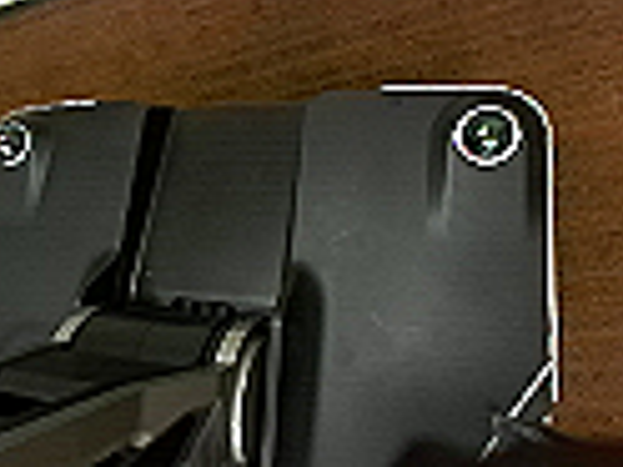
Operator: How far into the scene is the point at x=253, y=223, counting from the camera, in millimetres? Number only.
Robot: 486
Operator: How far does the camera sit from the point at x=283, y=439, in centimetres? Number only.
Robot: 38.6
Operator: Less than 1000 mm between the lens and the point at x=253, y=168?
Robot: yes
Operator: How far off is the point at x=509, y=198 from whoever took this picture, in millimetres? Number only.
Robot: 405
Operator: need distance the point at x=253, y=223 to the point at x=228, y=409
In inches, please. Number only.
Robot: 8.3
